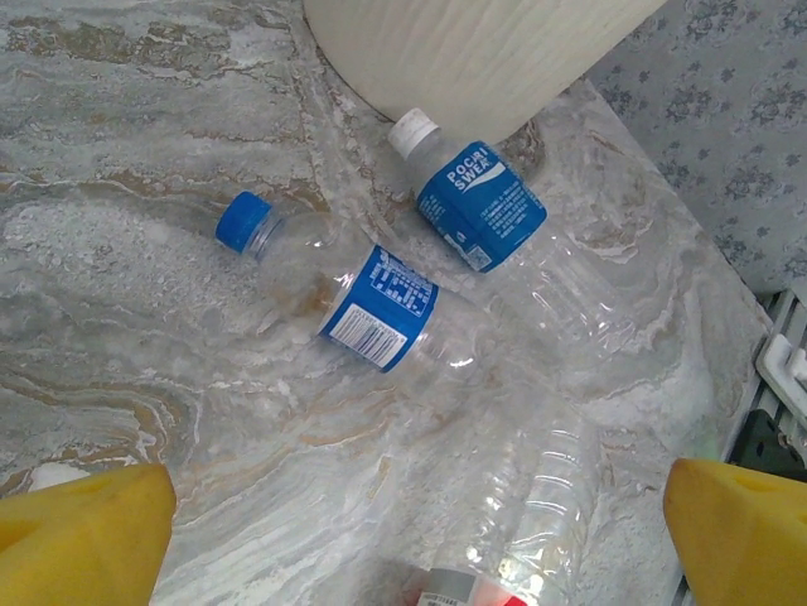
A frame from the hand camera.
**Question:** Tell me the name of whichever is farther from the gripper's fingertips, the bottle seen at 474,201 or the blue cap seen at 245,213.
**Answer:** bottle

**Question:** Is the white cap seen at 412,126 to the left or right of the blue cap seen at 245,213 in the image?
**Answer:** right

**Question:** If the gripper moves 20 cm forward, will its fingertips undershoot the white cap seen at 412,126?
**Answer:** yep

